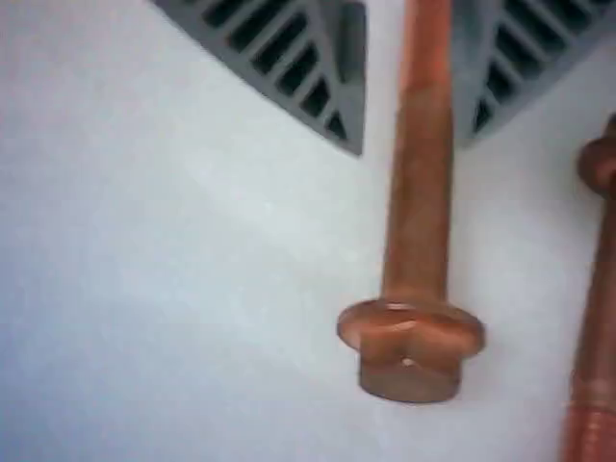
What's the depth of the spot at pixel (577,135) in this frame?
1) 5.5 inches
2) 3.1 inches
3) 1.7 inches
-> 1)
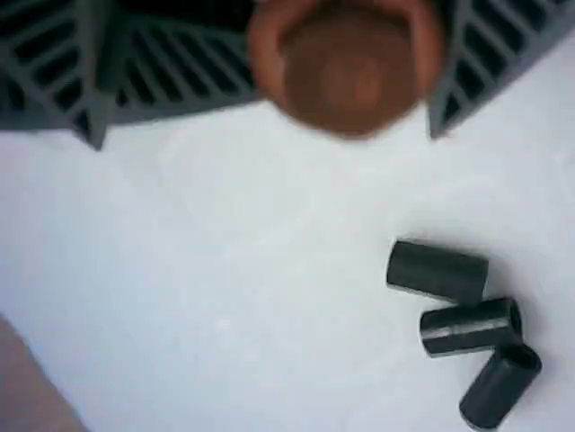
What's the depth of the spot at pixel (19,408) in this frame?
1) 4.5 inches
2) 8.2 inches
-> 2)
